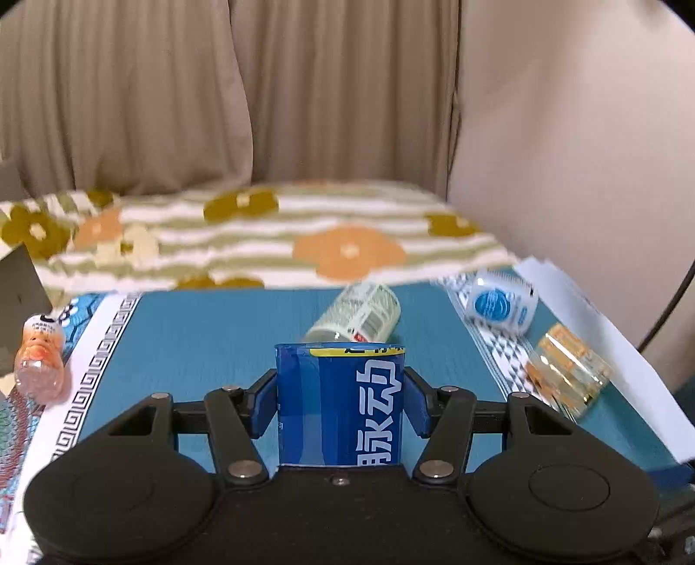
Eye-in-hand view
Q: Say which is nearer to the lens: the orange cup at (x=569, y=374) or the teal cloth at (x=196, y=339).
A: the orange cup
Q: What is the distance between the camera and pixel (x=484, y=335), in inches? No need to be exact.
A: 13 in
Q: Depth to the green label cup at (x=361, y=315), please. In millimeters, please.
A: 254 mm
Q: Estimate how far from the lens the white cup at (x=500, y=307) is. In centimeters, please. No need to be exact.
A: 31 cm
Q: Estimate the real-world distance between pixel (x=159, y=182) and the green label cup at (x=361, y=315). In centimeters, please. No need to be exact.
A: 139 cm
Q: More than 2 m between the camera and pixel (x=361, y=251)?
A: no
